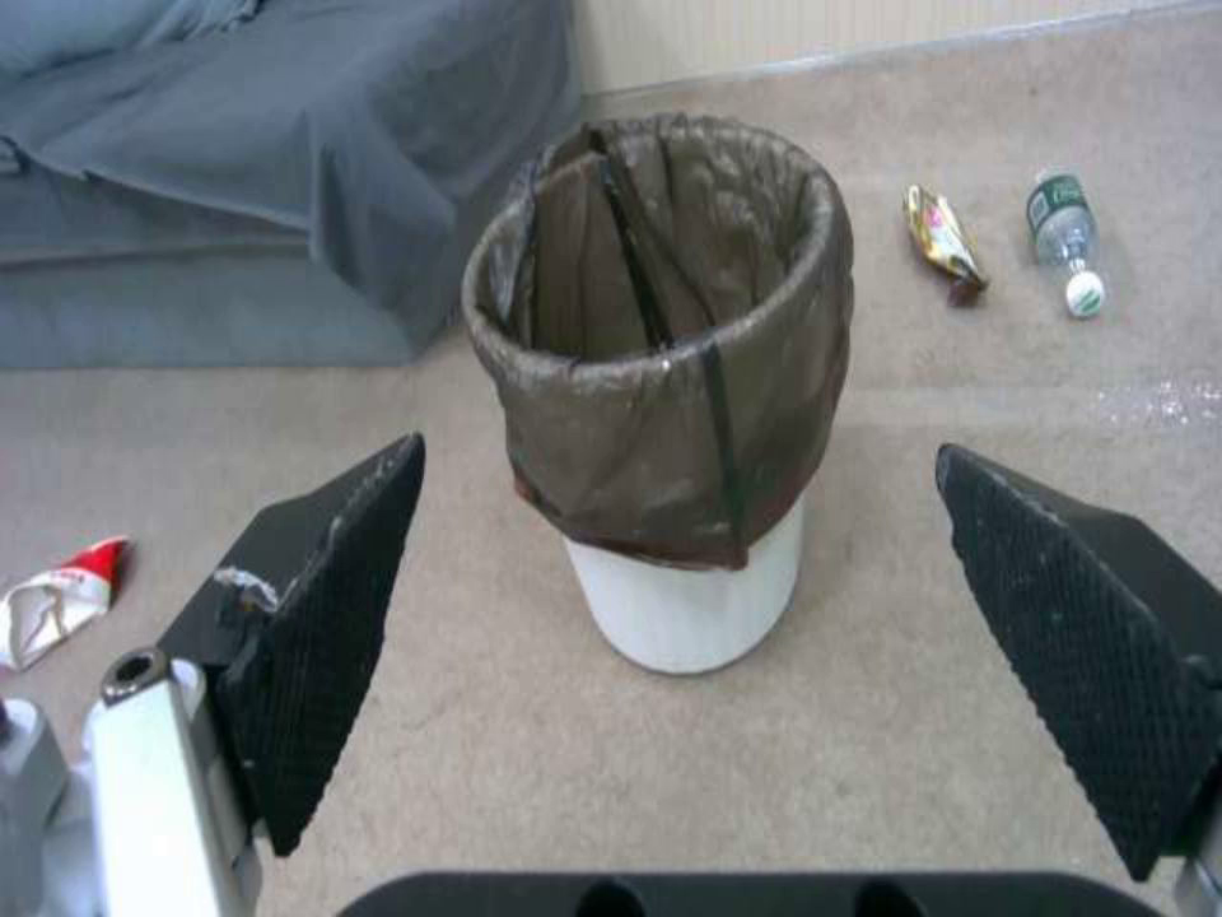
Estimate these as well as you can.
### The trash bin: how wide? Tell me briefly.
I'd say 0.234m.

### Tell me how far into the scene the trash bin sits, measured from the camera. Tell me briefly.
It's about 0.565m away.

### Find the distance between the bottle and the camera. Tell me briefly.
The depth is 0.697m.

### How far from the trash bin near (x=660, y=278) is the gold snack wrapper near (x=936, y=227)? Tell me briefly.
That's roughly 0.454m.

